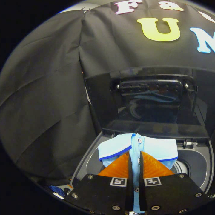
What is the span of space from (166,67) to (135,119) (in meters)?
0.18

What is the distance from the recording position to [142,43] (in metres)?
0.53

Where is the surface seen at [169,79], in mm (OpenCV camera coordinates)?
(119, -69, 161)

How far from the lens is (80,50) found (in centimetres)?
62.5

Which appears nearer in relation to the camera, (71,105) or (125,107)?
(125,107)

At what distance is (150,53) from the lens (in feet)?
1.77

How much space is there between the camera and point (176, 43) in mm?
413

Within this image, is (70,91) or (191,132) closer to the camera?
(191,132)

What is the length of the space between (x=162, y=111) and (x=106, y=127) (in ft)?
0.64

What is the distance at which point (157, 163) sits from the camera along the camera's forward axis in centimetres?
8.6

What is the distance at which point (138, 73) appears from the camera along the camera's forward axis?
0.627 ft

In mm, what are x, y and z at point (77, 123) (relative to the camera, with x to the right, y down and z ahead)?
(-228, 130, 694)

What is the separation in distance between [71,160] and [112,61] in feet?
3.02

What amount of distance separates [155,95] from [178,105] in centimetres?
6.2

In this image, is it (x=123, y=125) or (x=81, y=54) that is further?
(x=81, y=54)

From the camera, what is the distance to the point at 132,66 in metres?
0.63

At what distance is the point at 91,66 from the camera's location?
2.219 feet
